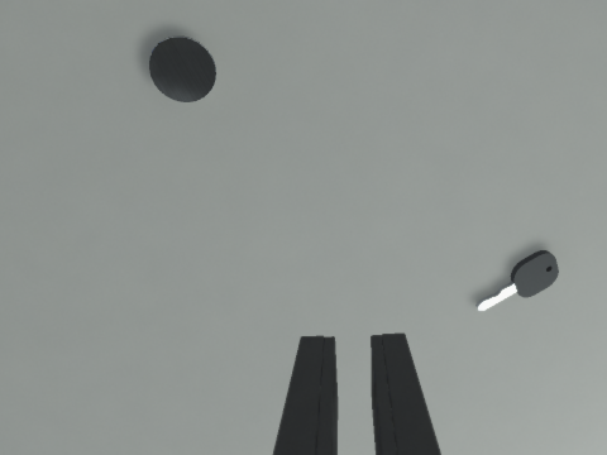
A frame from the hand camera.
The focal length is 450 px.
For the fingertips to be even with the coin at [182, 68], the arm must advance 8.3 cm.
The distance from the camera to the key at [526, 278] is 25.8 cm.
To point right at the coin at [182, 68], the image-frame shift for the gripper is up.
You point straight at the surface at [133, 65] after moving 7.5 cm left and 6.6 cm up.
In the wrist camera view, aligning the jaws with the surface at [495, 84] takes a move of 6.4 cm right and 5.7 cm up.
